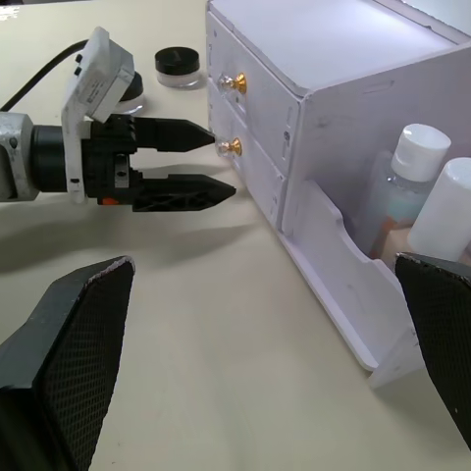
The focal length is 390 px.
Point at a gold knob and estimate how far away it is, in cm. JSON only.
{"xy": [237, 83], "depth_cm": 26.1}
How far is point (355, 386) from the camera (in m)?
0.21
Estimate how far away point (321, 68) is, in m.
0.21
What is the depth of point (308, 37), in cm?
24.5
